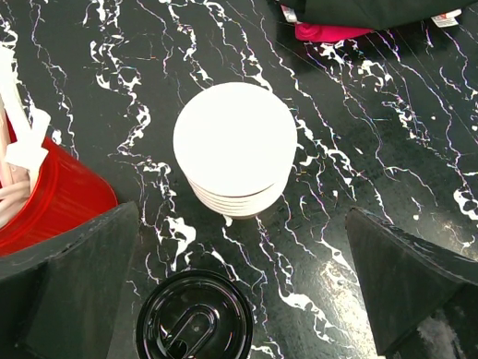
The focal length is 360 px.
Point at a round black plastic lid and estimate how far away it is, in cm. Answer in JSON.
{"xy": [195, 327], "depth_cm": 29.0}
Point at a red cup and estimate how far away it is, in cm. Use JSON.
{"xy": [69, 194], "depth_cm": 29.0}
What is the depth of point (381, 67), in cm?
45.3
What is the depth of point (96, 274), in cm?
10.8
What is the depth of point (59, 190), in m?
0.275
